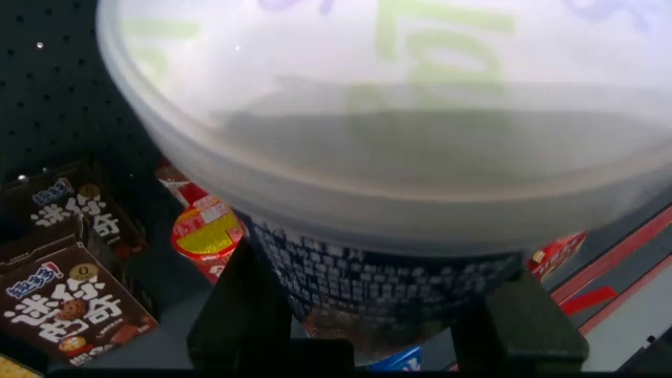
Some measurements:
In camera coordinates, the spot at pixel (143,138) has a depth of 0.44 meters.
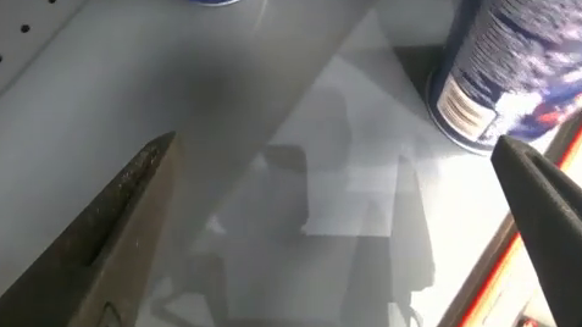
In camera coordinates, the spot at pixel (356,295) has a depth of 0.19 meters.
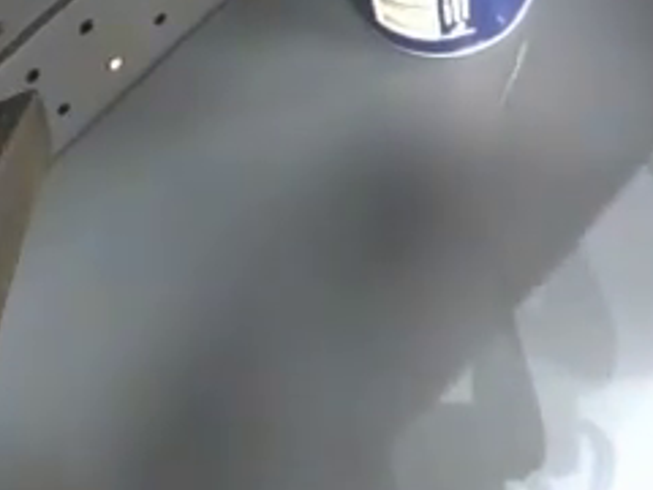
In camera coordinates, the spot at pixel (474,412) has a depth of 0.27 meters.
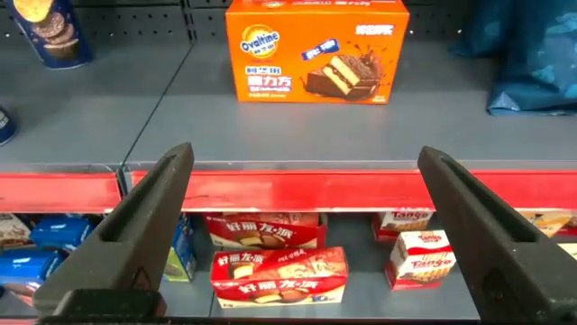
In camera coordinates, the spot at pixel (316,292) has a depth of 0.52 meters.
